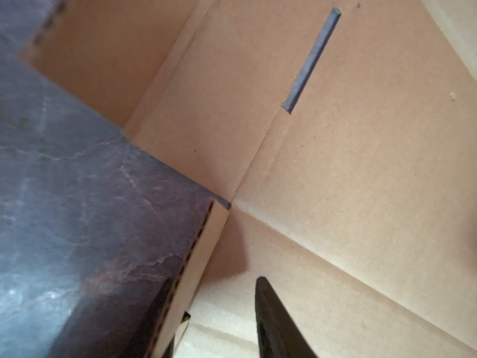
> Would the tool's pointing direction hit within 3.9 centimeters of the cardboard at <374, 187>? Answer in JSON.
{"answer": false}
